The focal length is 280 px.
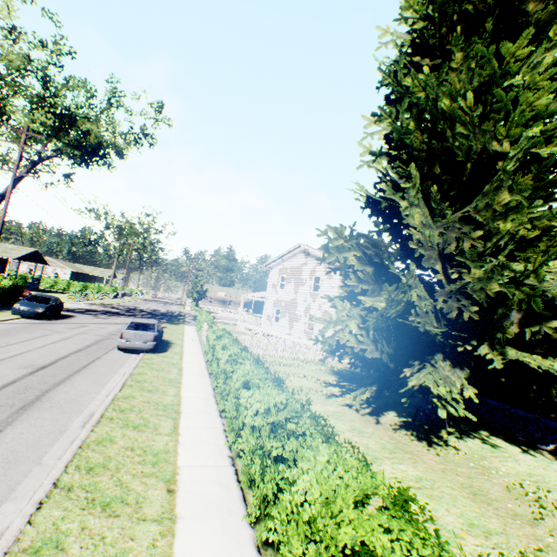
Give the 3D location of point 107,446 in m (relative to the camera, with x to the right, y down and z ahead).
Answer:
(-3.59, 3.54, 5.85)

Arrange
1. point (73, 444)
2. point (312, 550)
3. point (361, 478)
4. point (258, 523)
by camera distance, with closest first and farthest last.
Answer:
point (312, 550) → point (361, 478) → point (258, 523) → point (73, 444)

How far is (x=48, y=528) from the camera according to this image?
378cm

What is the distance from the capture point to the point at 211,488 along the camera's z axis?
5094 mm

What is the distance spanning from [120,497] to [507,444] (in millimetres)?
12394

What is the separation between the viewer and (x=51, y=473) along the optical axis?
4.83 metres

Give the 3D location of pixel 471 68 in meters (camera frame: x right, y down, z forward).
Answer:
(7.35, -8.02, 10.62)

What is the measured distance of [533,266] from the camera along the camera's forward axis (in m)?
6.66

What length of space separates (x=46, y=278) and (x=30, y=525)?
66.9m

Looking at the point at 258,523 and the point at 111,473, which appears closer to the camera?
the point at 258,523

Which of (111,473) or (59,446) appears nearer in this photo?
(111,473)

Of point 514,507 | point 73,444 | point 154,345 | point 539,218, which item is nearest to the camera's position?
point 73,444

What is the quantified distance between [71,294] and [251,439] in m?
40.6

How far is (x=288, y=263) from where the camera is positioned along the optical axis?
2947cm

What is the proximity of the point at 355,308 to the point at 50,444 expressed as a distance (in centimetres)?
928

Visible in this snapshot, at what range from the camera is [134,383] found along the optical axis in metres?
9.87

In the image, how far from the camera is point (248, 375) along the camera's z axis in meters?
7.39

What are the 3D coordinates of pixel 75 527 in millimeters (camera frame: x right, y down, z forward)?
(-2813, 3452, 3855)

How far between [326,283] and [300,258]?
461cm

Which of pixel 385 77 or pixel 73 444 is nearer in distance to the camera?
pixel 73 444

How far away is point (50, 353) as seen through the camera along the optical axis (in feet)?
39.8

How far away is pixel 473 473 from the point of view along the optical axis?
7430mm

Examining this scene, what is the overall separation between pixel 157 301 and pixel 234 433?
75.6 metres
